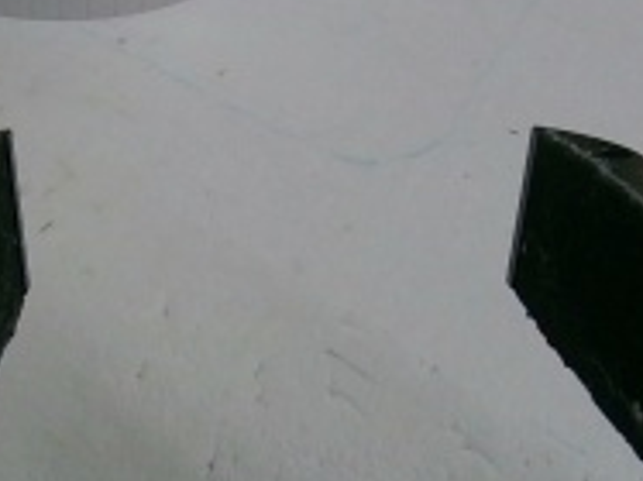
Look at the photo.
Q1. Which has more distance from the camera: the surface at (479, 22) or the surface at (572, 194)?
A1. the surface at (479, 22)

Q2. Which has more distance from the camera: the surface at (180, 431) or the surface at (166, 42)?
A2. the surface at (166, 42)

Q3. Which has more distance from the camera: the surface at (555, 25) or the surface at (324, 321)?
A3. the surface at (555, 25)

